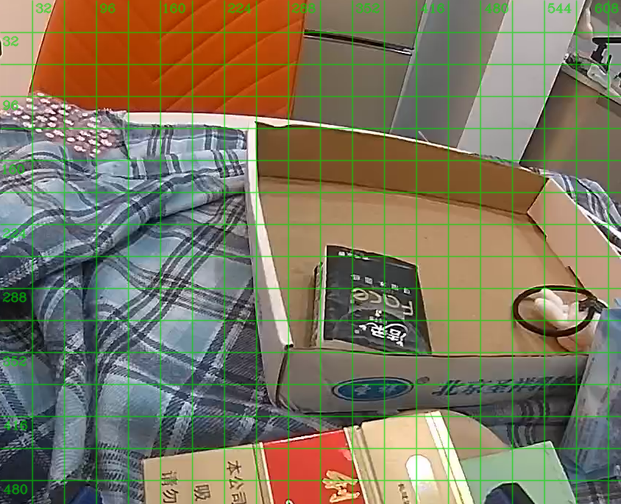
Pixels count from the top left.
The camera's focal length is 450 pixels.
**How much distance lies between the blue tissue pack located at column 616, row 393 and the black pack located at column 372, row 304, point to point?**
Estimated: 4.4 in.

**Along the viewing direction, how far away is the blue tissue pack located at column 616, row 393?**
5.8 in.

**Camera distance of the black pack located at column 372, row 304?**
Around 7.4 in.

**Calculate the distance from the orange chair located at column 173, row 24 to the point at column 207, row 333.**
Estimated: 18.7 in.

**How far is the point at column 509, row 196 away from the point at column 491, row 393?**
8.3 in or so.

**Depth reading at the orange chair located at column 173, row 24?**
I'd estimate 20.0 in.

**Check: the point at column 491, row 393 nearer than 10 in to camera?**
yes

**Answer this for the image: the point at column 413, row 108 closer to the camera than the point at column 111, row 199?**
no

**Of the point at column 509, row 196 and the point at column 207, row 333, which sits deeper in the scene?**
The point at column 509, row 196 sits farther back.

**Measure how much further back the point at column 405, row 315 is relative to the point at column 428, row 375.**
I'd say 1.2 in.

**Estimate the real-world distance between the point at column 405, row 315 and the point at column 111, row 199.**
Somewhere around 6.8 in.

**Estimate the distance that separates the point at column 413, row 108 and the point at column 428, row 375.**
59.7 in

